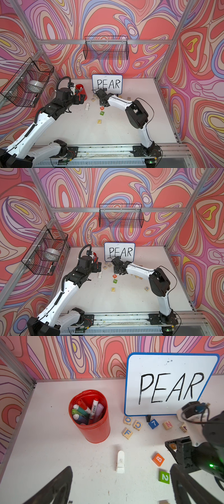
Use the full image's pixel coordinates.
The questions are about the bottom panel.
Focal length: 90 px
Q: Looking at this photo, what's the depth of the whiteboard at (170, 384) (cm)?
A: 32.3cm
Q: Looking at this photo, what's the depth of pixel (185, 447) (cm)?
A: 21.0cm
Q: Looking at this photo, what's the depth of pixel (203, 346) (cm)?
A: 44.2cm
Q: Looking at this photo, what's the depth of pixel (124, 429) (cm)?
A: 38.4cm
Q: Looking at this photo, what's the depth of pixel (81, 428) (cm)?
A: 23.9cm
